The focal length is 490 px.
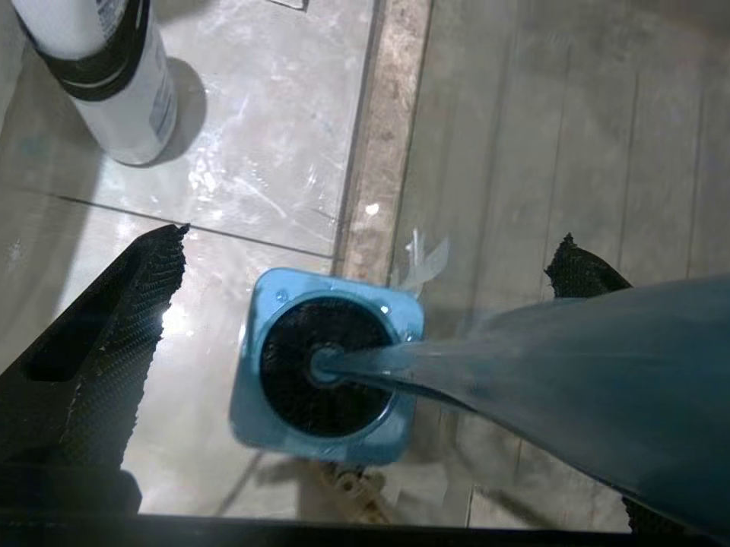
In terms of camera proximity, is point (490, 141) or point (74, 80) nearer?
point (74, 80)

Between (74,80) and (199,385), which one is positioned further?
(199,385)

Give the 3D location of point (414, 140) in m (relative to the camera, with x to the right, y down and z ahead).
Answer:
(0.040, -0.111, 0.417)

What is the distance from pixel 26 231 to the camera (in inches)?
15.29

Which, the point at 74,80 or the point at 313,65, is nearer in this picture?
the point at 74,80

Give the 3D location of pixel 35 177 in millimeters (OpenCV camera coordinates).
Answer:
(-283, -83, 394)

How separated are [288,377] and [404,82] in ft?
0.885

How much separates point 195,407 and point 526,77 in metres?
0.417

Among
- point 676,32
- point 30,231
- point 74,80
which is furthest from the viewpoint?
point 676,32

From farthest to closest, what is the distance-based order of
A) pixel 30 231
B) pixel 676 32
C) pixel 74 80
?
pixel 676 32 → pixel 30 231 → pixel 74 80

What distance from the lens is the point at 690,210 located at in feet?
1.652

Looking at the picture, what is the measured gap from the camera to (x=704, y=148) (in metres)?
0.511

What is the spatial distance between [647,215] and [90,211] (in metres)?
0.512

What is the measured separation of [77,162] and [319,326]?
294 millimetres

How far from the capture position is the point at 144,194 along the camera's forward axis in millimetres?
410

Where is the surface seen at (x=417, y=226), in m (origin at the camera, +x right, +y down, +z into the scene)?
(0.043, -0.040, 0.419)

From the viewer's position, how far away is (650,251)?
1.604 feet

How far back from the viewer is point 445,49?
16.91 inches

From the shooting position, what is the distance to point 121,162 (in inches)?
16.11

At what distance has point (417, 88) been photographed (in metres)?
0.416

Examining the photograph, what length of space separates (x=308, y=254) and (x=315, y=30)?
7.99 inches

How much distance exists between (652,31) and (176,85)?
1.501 ft

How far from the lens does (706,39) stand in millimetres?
517
